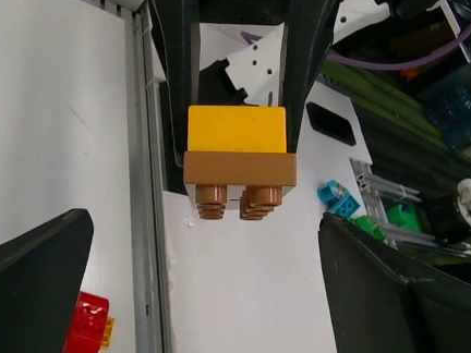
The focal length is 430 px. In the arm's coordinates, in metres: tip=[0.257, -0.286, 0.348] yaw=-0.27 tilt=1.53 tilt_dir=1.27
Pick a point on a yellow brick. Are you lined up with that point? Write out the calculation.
Yellow brick: at (218, 129)
Going straight down, the gripper lands at: (199, 221)
Gap right in the picture: about -0.009 m (measured parallel to the ground, though from here the point appears right of the landing spot)
Gap up in the picture: about 0.020 m
Picture right, in the arm's axes = (cos(yaw), sin(yaw)) = (cos(-0.27), sin(-0.27)) = (0.964, -0.267)
Picture up, in the arm's axes = (-sin(yaw), cos(yaw)) = (0.267, 0.964)
Move = gap right * picture right + gap up * picture up = -0.009 * (0.964, -0.267) + 0.020 * (0.267, 0.964) = (-0.003, 0.022) m
New position = tip + move = (0.257, -0.286) + (-0.003, 0.022) = (0.254, -0.264) m
Length of the move = sqrt((-0.003)^2 + 0.022^2) = 0.022 m
Lined up (within 0.02 m)? 0.022 >= 0.02, so no
